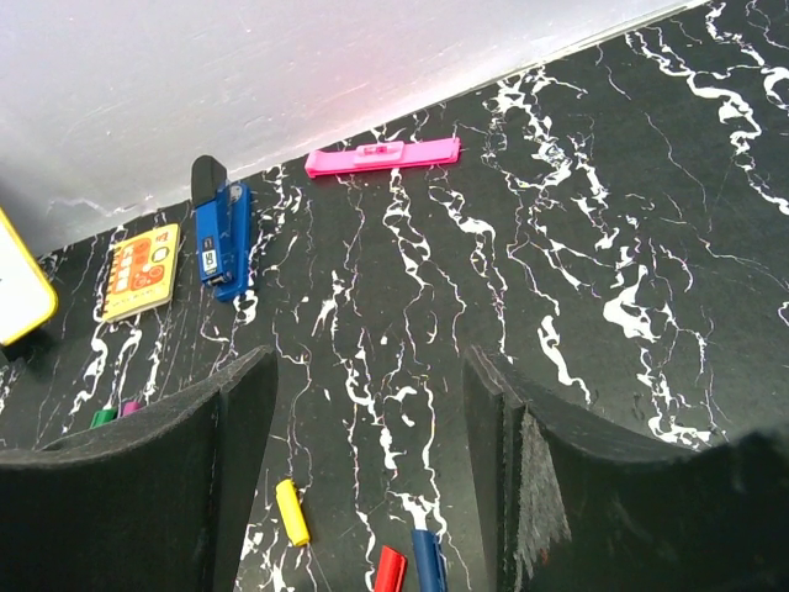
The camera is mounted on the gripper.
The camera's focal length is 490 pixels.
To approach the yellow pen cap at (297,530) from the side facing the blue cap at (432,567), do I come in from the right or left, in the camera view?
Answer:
Right.
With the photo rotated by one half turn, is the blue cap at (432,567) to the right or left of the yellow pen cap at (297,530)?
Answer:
Left.
